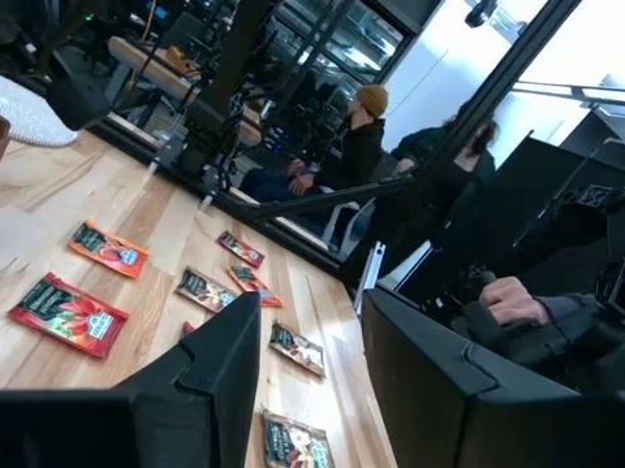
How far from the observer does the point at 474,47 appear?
3612 millimetres

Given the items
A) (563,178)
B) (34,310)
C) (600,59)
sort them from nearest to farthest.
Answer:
(34,310) → (563,178) → (600,59)

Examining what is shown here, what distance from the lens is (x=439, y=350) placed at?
0.073 metres

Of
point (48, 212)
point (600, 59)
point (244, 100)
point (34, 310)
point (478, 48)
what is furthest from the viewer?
point (478, 48)

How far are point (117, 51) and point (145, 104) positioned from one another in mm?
844

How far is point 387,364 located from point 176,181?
690mm

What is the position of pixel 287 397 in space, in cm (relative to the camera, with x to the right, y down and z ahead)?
(-2.5, 16.0, 41.0)

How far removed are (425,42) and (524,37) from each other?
10.613 feet

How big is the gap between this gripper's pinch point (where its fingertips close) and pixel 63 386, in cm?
23.9

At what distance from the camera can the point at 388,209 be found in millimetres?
819

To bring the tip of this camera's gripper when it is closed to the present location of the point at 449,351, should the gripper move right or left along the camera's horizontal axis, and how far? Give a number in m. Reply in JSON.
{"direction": "right", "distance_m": 0.023}

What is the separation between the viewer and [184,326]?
39.9 centimetres

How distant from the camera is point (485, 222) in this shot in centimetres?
241.4

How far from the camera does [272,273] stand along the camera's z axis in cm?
64.9

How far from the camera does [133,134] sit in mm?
729

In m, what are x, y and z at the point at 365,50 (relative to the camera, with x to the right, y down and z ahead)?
(0.399, -1.419, 3.301)

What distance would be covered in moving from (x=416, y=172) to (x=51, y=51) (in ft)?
2.012

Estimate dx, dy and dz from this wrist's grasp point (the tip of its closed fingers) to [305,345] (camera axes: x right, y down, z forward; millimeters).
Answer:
(-10, 116, 407)

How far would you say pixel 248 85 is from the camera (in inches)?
25.40

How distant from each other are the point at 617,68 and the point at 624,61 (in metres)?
0.048

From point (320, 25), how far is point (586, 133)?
6.998 feet

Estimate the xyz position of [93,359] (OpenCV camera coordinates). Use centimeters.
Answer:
(-16.2, 9.3, 29.6)

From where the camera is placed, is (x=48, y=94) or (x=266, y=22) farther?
(x=266, y=22)

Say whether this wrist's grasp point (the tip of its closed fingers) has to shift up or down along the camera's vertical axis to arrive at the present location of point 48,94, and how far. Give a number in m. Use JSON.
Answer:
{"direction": "up", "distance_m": 0.135}

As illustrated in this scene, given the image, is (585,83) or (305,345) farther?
(585,83)

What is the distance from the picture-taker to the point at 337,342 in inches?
23.27

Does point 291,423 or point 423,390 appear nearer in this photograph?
point 423,390
